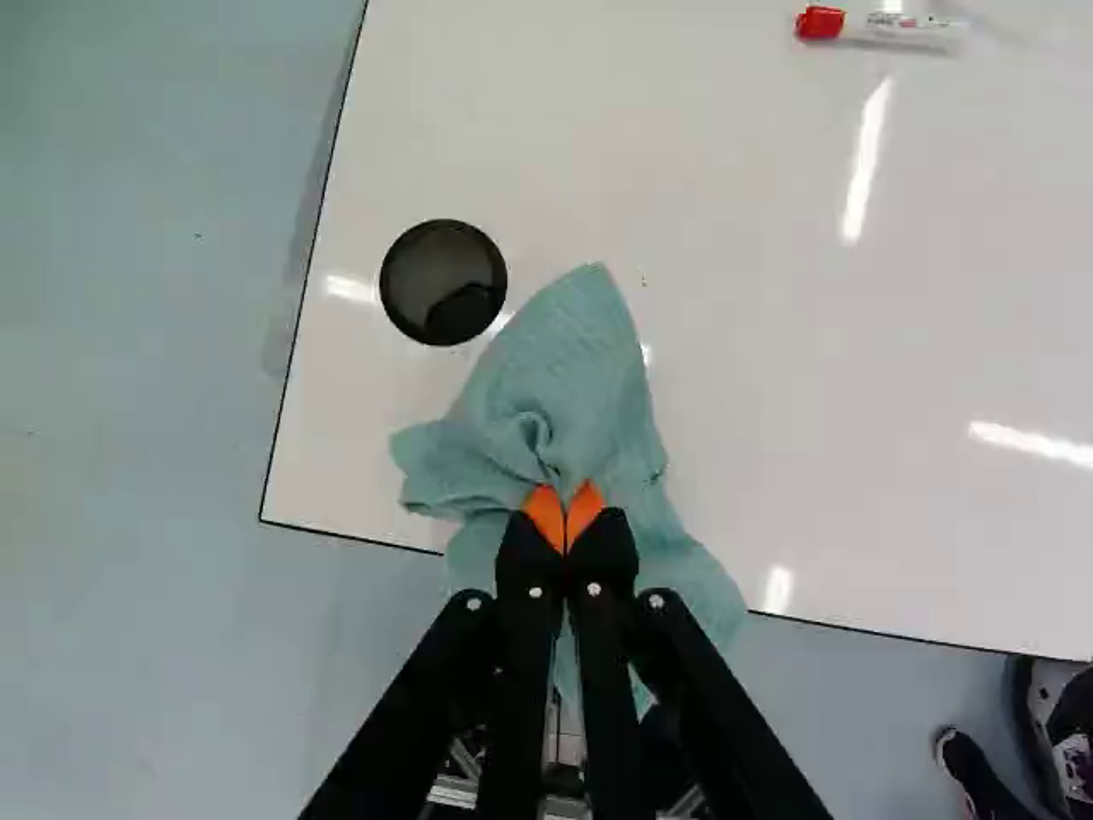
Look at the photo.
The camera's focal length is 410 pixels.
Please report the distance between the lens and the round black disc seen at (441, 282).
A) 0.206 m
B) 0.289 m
B
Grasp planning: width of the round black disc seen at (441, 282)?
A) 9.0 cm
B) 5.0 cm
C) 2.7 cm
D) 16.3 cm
A
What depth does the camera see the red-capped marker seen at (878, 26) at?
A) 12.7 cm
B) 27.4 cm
B
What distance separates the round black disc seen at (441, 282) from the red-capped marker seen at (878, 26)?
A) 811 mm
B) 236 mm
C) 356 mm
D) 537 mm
C
